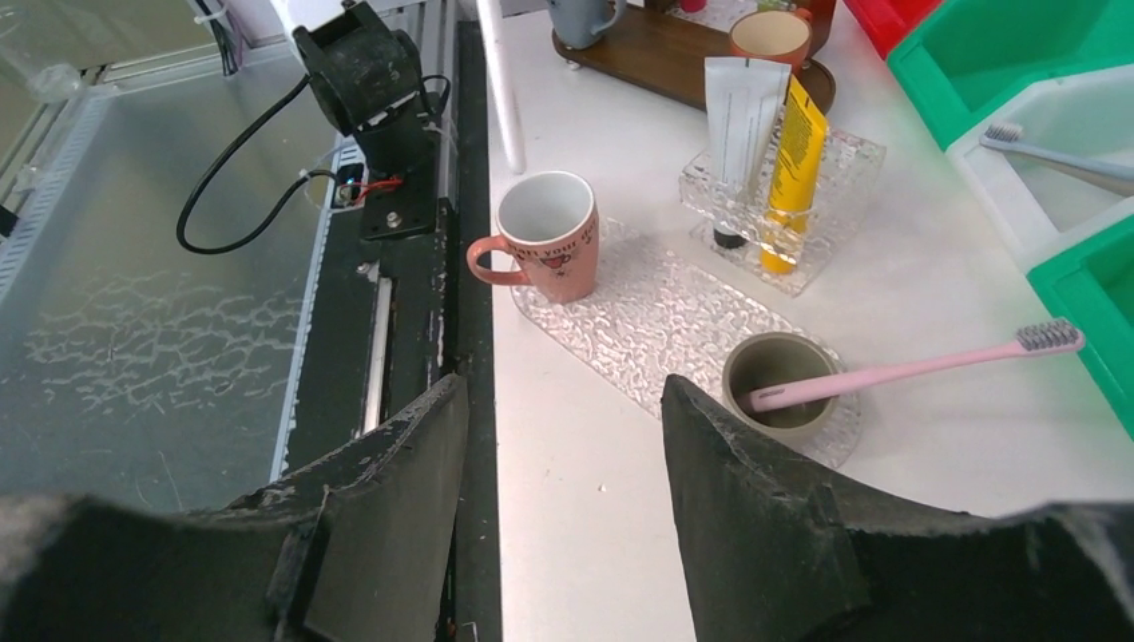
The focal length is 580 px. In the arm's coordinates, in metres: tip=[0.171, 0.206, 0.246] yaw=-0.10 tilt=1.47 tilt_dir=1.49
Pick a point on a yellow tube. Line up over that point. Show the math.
Yellow tube: at (805, 121)
Spot straight below the gripper: (643, 561)
Error right in the picture ~ 0.118 m
Error up in the picture ~ 0.206 m
Picture right, in the arm's axes = (cos(yaw), sin(yaw)) = (cos(-0.10), sin(-0.10)) = (0.995, -0.100)
Picture up, in the arm's axes = (-sin(yaw), cos(yaw)) = (0.100, 0.995)
Move = error right * picture right + error up * picture up = 0.118 * (0.995, -0.100) + 0.206 * (0.100, 0.995) = (0.138, 0.193) m
Goal = tip + move = (0.171, 0.206) + (0.138, 0.193) = (0.309, 0.399) m
Length of the move = sqrt(0.138**2 + 0.193**2) = 0.237 m
Already lined up (within 0.02 m)? 0.237 >= 0.02, so no
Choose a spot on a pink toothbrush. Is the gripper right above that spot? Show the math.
Pink toothbrush: at (1053, 337)
Spot straight below the gripper: (643, 561)
Error right in the picture ~ 0.188 m
Error up in the picture ~ 0.058 m
Picture right, in the arm's axes = (cos(yaw), sin(yaw)) = (cos(-0.10), sin(-0.10)) = (0.995, -0.100)
Picture up, in the arm's axes = (-sin(yaw), cos(yaw)) = (0.100, 0.995)
Move = error right * picture right + error up * picture up = 0.188 * (0.995, -0.100) + 0.058 * (0.100, 0.995) = (0.193, 0.039) m
Goal = tip + move = (0.171, 0.206) + (0.193, 0.039) = (0.364, 0.245) m
Length of the move = sqrt(0.193**2 + 0.039**2) = 0.197 m
Lined up (within 0.02 m)? 0.197 >= 0.02, so no
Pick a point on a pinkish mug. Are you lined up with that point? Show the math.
Pinkish mug: at (548, 213)
Spot straight below the gripper: (643, 561)
Error right in the picture ~ -0.047 m
Error up in the picture ~ 0.227 m
Picture right, in the arm's axes = (cos(yaw), sin(yaw)) = (cos(-0.10), sin(-0.10)) = (0.995, -0.100)
Picture up, in the arm's axes = (-sin(yaw), cos(yaw)) = (0.100, 0.995)
Move = error right * picture right + error up * picture up = -0.047 * (0.995, -0.100) + 0.227 * (0.100, 0.995) = (-0.024, 0.231) m
Goal = tip + move = (0.171, 0.206) + (-0.024, 0.231) = (0.147, 0.437) m
Length of the move = sqrt((-0.024)**2 + 0.231**2) = 0.232 m
Lined up (within 0.02 m)? 0.232 >= 0.02, so no
